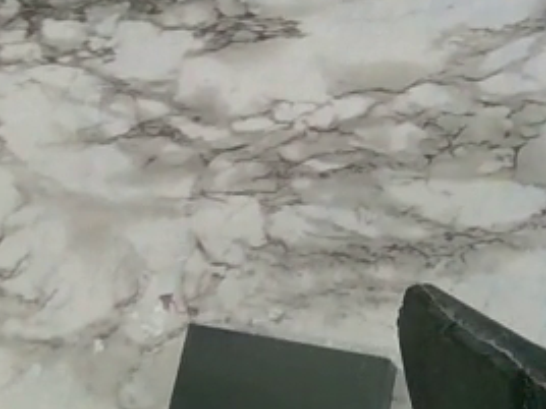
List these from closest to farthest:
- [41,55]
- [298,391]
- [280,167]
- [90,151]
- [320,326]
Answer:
[298,391] → [320,326] → [280,167] → [90,151] → [41,55]

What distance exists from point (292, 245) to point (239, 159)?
2.38 inches

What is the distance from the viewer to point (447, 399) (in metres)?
0.12

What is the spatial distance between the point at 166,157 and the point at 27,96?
116 mm

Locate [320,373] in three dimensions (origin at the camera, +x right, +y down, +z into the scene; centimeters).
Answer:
(2.1, 7.6, 36.5)

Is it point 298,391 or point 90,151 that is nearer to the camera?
point 298,391

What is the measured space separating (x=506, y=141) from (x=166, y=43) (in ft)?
0.69

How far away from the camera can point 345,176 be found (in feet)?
1.39

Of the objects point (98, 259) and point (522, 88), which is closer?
point (522, 88)

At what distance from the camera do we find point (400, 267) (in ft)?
1.31

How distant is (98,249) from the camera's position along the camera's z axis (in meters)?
0.45

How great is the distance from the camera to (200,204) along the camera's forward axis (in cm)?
44.3

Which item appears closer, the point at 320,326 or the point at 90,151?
the point at 320,326

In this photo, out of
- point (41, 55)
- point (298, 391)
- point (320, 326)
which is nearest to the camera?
point (298, 391)

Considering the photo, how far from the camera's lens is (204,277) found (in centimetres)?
42.7

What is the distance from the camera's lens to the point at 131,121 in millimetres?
477

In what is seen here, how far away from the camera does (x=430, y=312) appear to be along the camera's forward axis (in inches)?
5.21

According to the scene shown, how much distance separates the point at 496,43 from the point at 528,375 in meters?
0.35

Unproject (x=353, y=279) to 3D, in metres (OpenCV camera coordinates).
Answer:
(0.039, 0.037, 0.404)

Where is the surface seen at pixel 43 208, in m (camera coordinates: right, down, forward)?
(-0.139, 0.002, 0.473)

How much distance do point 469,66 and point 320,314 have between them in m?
0.15

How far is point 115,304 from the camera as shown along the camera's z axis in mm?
436
